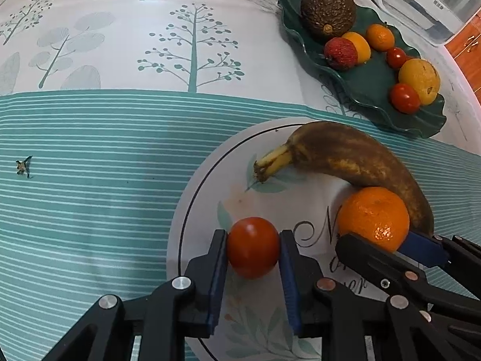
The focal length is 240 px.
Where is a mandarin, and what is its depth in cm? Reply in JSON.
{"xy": [374, 217], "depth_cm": 12.5}
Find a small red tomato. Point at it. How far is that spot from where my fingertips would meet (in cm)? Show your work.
Where the fingertips would meet: pixel (248, 239), depth: about 13.1 cm
Small red tomato: pixel (252, 247), depth: about 10.7 cm
Forward = object depth - fingertip depth = 10.7 - 13.1 = -2.4 cm
Right of the fingertips: about 0.2 cm
Down from the fingertips: about -0.2 cm
Distance = sqrt(forward^2 + right^2 + down^2) = sqrt((-2.4)^2 + 0.2^2 + (-0.2)^2) = 2.4 cm
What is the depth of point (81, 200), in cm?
11.6
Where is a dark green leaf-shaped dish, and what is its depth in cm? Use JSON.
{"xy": [369, 86], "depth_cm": 21.6}
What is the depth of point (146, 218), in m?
0.12
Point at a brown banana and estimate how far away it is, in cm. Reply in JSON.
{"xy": [353, 161], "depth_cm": 14.3}
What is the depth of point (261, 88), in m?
0.18
